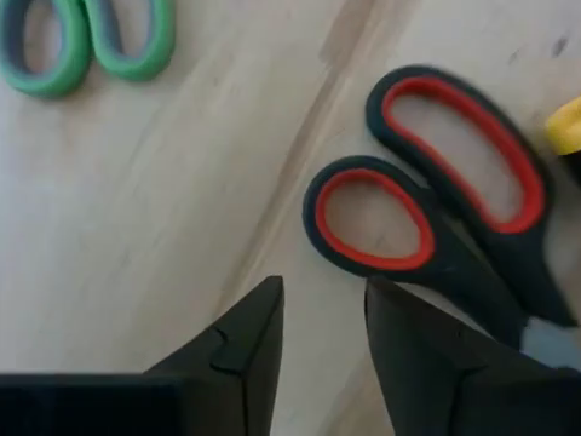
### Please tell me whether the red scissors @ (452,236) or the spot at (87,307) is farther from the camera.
The spot at (87,307), by depth.

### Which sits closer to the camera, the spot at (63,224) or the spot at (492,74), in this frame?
The closer one is the spot at (492,74).

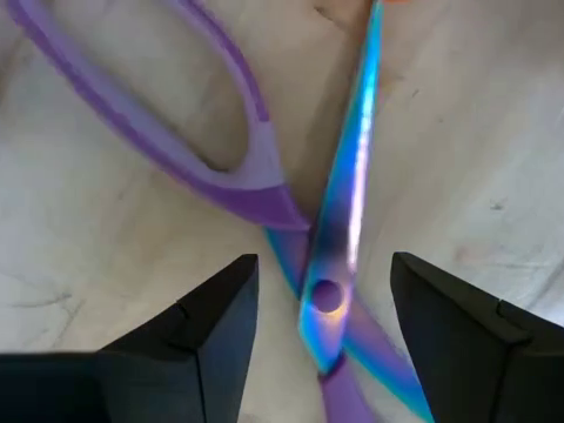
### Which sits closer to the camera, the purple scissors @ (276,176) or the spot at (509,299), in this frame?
The closer one is the purple scissors @ (276,176).

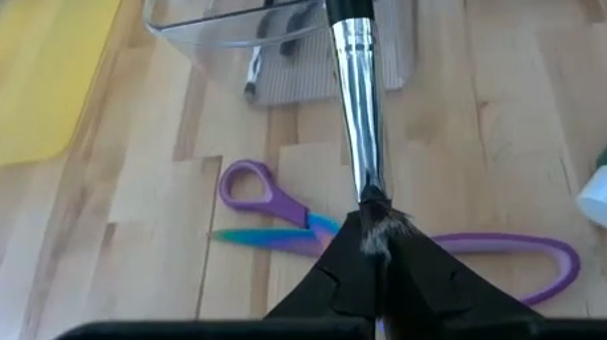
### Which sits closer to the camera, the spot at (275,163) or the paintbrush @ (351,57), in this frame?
The closer one is the paintbrush @ (351,57).

